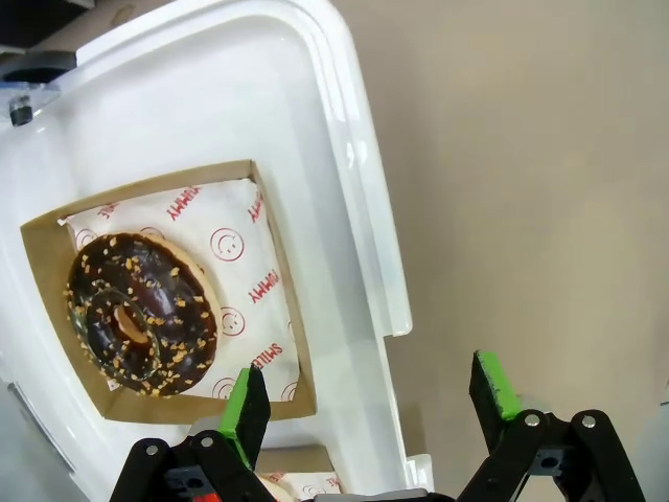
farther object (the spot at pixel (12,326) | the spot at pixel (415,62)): The spot at pixel (12,326).
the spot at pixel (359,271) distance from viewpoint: 0.19 m.
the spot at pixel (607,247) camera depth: 0.20 m.
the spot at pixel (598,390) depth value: 0.23 m.
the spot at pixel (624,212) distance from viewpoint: 0.19 m.
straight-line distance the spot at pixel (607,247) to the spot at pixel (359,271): 0.16 m.
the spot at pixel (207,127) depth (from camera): 0.17 m.
